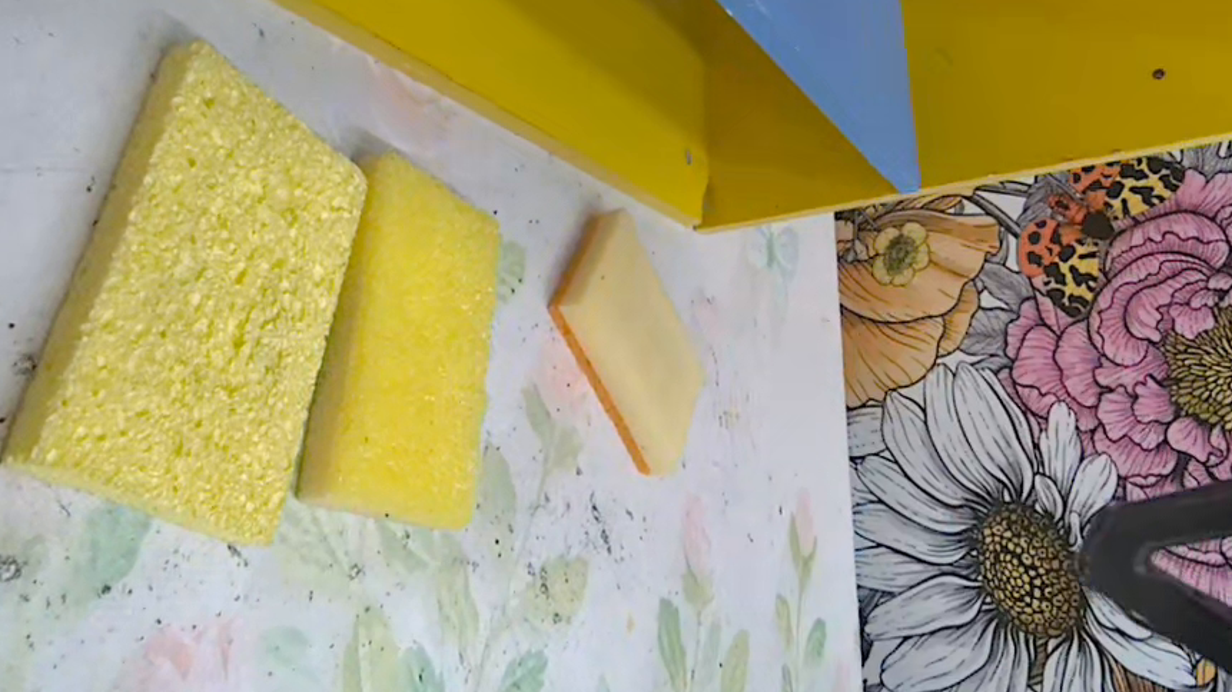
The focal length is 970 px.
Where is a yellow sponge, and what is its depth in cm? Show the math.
Position in the image: (186, 333)
Endpoints: (134, 506), (272, 101)
Size in the image = sqrt((272 - 134)**2 + (506 - 101)**2) = 428 px
Real size ~ 11.9 cm
Depth = focal length * real size / size in the image = 970 * 11.9 / 428 = 27.0 cm
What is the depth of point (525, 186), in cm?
45.3
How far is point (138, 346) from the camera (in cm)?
25.4
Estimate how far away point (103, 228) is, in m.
0.259
